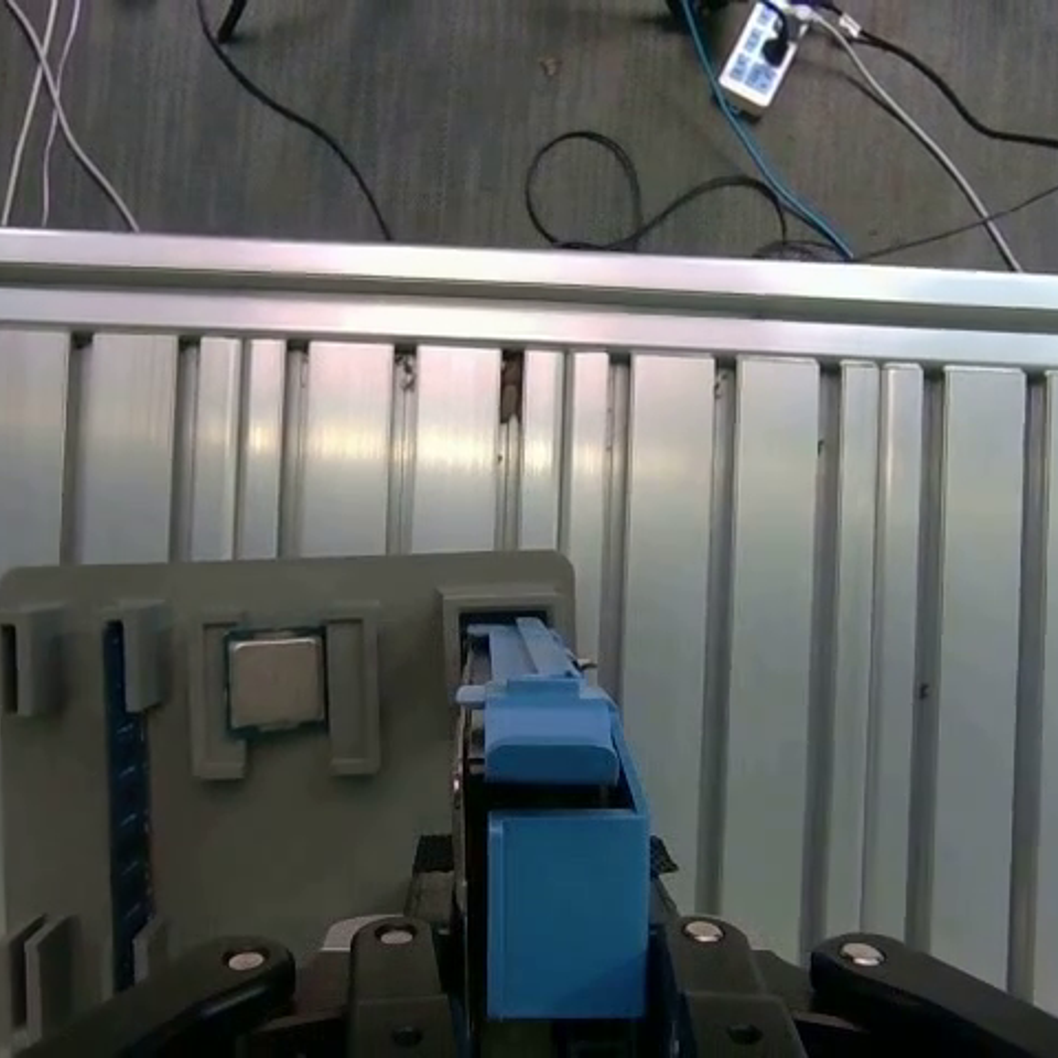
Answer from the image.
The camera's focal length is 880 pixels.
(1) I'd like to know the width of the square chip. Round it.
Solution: Around 3cm, I'd say.
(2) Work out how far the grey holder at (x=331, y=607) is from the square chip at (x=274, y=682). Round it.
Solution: It comes to 3cm.
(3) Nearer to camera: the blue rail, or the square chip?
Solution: It looks like the blue rail is nearer.
